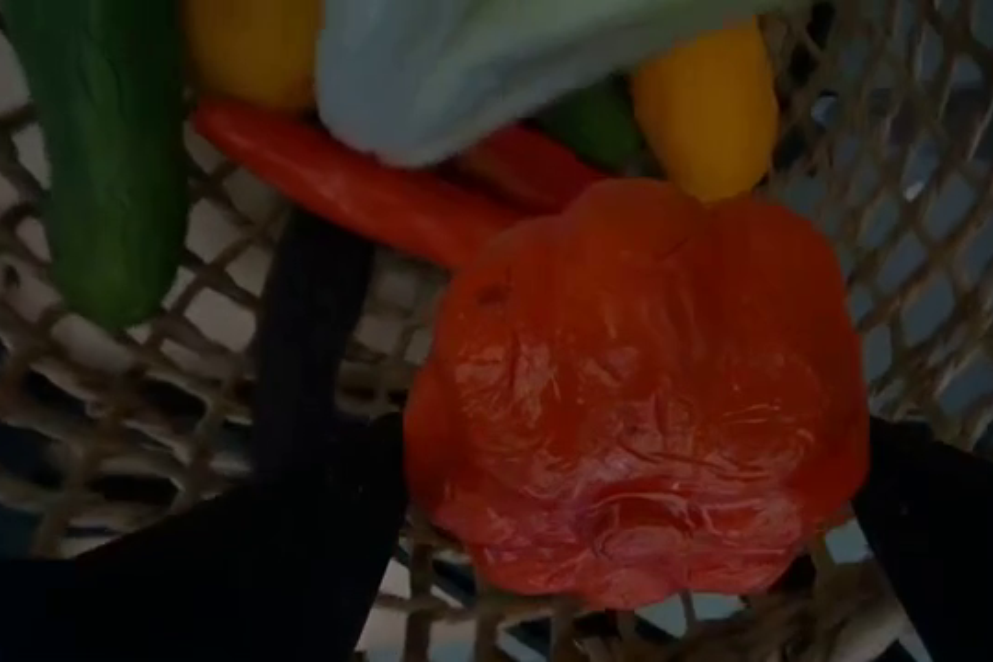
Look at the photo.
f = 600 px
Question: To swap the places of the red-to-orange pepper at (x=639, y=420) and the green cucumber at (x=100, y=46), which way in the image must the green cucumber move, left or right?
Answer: right

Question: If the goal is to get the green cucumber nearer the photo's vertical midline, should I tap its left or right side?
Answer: left

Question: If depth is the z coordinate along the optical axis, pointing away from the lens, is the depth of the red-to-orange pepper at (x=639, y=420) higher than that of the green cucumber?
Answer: no

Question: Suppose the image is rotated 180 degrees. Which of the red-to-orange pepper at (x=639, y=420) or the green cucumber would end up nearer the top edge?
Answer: the red-to-orange pepper

